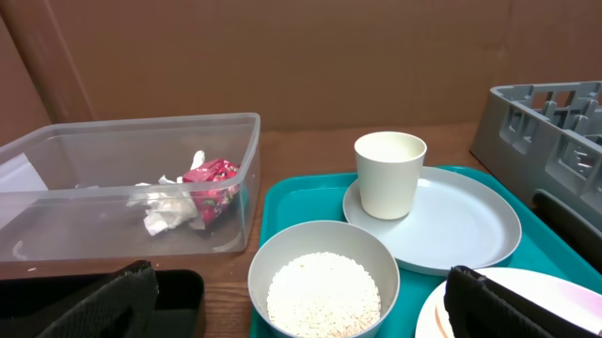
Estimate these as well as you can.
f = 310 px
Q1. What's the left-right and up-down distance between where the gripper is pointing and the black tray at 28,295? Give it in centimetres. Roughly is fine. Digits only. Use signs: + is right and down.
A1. (-24, 14)

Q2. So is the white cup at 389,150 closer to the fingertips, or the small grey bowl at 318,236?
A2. small grey bowl

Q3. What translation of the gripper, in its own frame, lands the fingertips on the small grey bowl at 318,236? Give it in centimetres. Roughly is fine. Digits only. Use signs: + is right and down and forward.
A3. (2, 12, 17)

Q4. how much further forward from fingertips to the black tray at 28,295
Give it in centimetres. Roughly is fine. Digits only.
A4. 12

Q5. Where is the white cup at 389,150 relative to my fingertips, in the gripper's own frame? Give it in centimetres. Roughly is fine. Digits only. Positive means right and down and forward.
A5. (10, 7, 26)

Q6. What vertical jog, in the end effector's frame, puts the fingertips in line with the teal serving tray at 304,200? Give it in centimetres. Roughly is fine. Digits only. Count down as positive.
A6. 14

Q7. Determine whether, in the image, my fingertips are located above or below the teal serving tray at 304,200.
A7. below

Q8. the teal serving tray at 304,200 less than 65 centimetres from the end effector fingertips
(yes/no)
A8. yes

